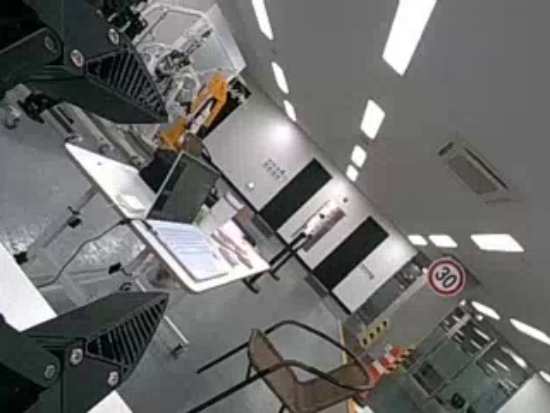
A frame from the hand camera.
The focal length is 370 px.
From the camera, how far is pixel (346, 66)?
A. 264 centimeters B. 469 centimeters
B.

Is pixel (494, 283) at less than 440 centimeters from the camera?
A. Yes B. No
B.

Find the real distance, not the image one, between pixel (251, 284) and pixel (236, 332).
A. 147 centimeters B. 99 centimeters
A.

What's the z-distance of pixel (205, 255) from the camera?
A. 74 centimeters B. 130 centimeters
B.

